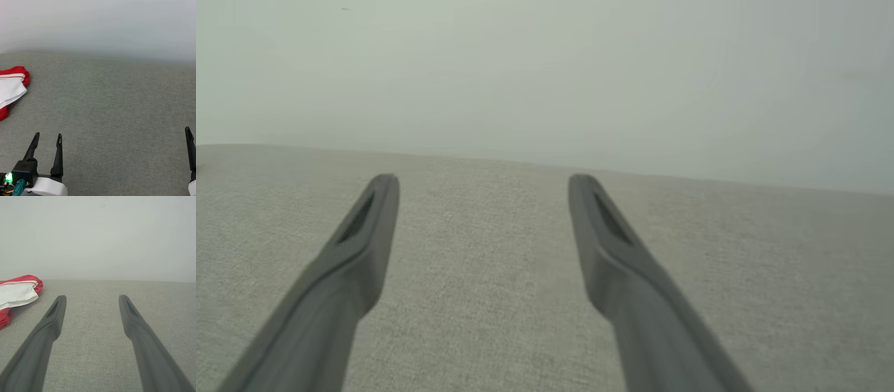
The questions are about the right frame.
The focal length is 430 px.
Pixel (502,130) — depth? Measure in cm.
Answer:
62.5 centimeters
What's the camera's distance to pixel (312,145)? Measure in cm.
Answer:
71.6 centimeters
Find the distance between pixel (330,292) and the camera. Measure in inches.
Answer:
2.8 inches
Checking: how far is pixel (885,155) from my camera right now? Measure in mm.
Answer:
547 millimeters
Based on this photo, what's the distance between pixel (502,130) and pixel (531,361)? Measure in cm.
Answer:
43.1 centimeters
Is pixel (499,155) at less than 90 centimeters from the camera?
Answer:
yes
